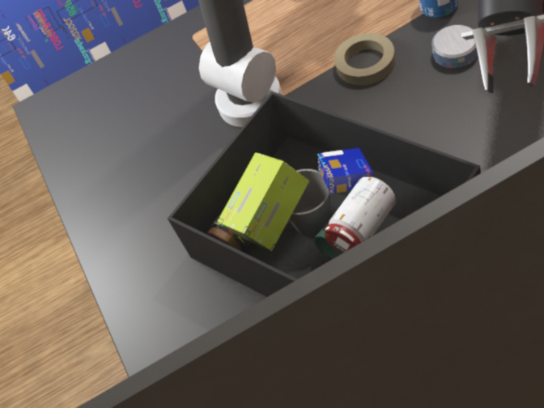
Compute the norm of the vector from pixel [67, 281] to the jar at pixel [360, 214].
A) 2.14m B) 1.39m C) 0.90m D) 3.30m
B

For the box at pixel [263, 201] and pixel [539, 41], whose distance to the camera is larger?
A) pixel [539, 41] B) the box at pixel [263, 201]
B

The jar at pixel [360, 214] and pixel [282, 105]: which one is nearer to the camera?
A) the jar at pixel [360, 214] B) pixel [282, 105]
A

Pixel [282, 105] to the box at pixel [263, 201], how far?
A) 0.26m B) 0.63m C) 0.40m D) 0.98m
A

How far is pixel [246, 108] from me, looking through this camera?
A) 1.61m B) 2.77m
A

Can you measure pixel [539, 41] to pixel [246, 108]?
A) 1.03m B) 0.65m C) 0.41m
B

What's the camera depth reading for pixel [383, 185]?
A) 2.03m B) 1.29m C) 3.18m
B

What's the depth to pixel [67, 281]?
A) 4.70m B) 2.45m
B

